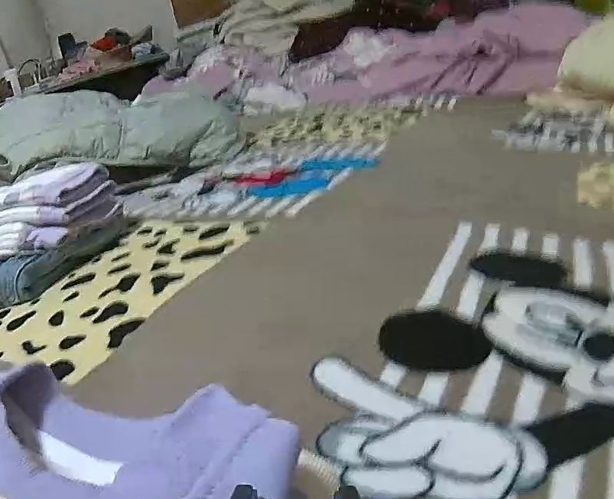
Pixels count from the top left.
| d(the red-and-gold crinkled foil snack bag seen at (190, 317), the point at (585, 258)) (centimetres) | not in view |
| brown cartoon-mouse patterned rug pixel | (269, 275) |
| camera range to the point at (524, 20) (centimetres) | 116 |
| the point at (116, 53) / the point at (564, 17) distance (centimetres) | 144 |
